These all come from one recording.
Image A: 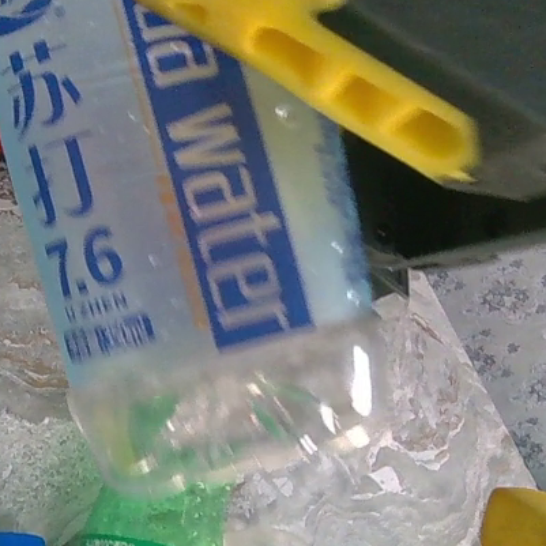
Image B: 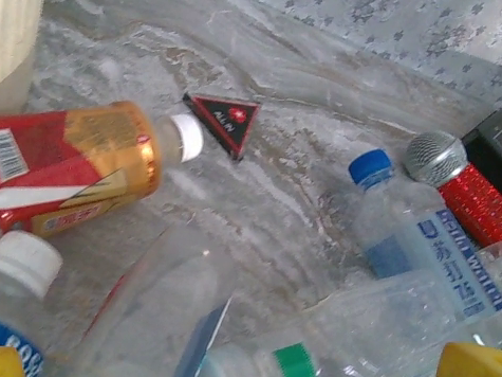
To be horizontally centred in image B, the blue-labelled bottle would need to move left.
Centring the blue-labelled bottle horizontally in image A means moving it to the right.
